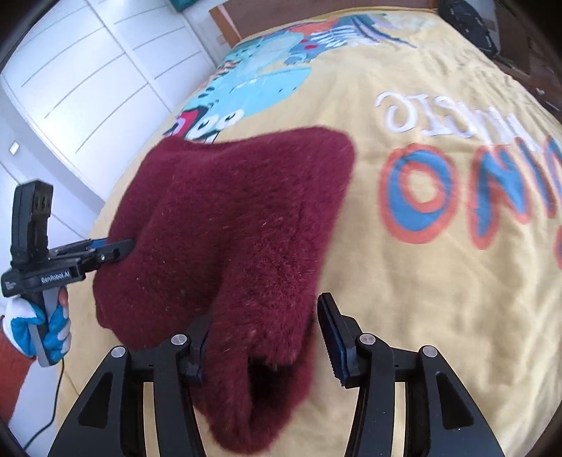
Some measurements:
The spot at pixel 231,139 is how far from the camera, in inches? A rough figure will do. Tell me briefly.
Along the camera's viewing axis, the spot at pixel 231,139 is 13 inches out.
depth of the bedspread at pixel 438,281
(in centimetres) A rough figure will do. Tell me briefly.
The depth of the bedspread at pixel 438,281 is 12 centimetres.
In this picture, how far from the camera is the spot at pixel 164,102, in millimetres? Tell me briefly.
Looking through the camera, the spot at pixel 164,102 is about 1048 millimetres away.
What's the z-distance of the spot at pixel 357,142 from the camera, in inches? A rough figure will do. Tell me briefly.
From where the picture was taken, the spot at pixel 357,142 is about 8 inches away.
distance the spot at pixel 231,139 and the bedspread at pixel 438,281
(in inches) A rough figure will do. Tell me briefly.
The distance from the spot at pixel 231,139 to the bedspread at pixel 438,281 is 13 inches.
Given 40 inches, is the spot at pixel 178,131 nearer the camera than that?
yes
